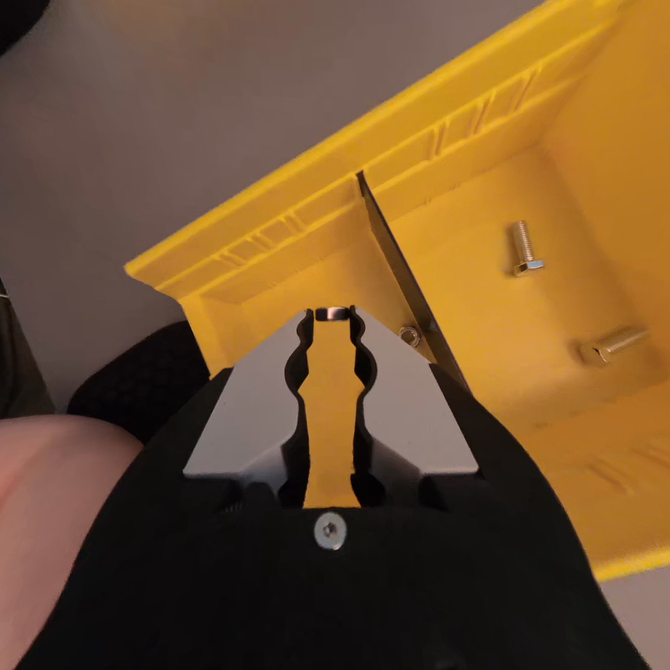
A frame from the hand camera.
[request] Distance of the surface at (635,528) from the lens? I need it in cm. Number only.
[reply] 11.9
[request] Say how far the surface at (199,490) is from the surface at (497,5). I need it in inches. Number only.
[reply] 14.2
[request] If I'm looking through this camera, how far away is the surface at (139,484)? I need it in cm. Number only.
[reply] 6.2
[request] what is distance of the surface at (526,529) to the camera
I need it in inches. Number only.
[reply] 2.1
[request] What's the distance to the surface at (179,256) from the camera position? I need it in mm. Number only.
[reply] 154
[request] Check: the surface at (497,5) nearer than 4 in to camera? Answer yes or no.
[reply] no
